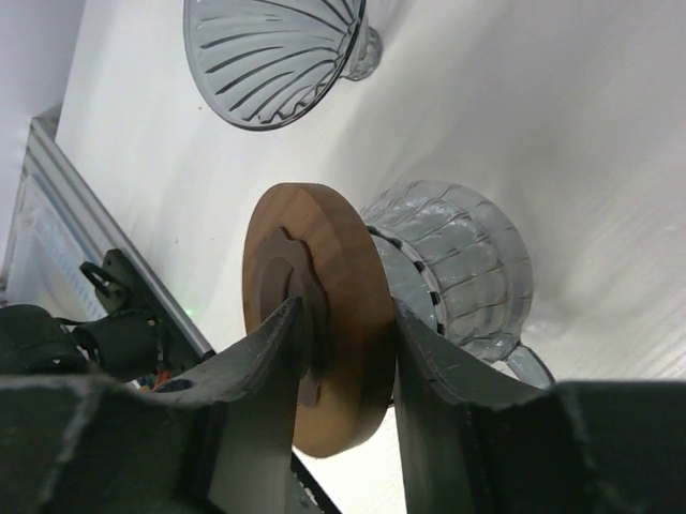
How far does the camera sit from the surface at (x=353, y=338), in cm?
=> 12.2 cm or so.
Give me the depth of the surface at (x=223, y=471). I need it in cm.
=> Maybe 6.1 cm.
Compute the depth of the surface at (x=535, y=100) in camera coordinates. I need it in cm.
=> Somewhere near 20.6 cm.
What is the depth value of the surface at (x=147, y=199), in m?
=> Maybe 0.395 m.
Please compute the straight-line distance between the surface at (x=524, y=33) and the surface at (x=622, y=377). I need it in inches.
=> About 6.9 in, straight-line.
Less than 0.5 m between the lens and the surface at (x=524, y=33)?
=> yes
